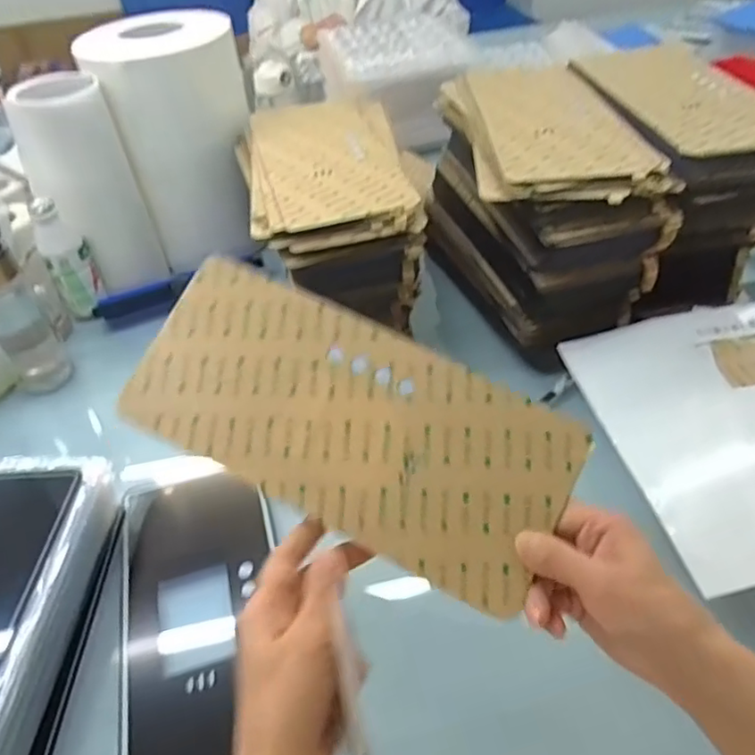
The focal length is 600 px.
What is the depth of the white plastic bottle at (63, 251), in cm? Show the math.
Opposite edges: (35, 198), (93, 316)
True size: about 16.2 cm
Apparent size = sqrt((93 - 35)^2 + (316 - 198)^2) = 131 px
Distance = focal length * true size / apparent size = 600 * 16.2 / 131 = 74.2 cm
